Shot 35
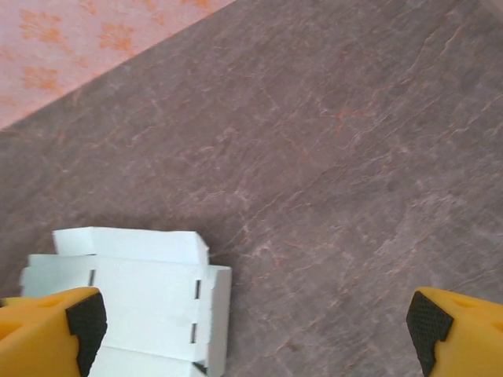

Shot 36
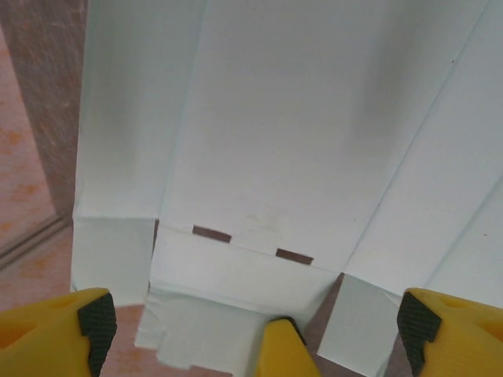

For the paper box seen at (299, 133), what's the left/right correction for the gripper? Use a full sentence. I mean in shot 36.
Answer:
To be in line with the paper box seen at (299, 133), the fingertips should slide 21 millimetres to the right.
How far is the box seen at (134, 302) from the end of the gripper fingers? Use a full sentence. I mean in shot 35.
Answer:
Distance from the claw tips to the box seen at (134, 302) is estimated at 311 millimetres.
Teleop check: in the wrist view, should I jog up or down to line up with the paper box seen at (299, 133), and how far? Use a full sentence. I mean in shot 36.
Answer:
The up/down offset of the paper box seen at (299, 133) from the tool axis, in the gripper's frame, is 30 millimetres up.
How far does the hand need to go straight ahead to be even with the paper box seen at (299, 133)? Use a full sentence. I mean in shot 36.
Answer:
For the fingertips to be even with the paper box seen at (299, 133), the arm must advance 77 millimetres.
